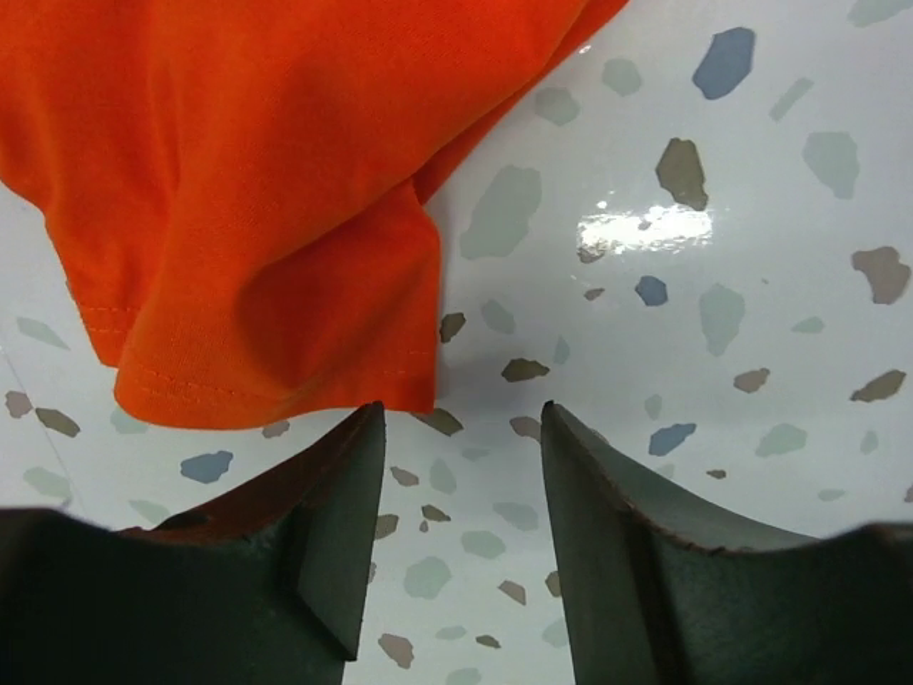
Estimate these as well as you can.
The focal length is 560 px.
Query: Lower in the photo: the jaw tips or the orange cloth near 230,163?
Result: the jaw tips
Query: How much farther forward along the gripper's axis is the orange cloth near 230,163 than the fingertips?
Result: ~1.5 cm
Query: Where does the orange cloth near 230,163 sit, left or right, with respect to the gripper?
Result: left
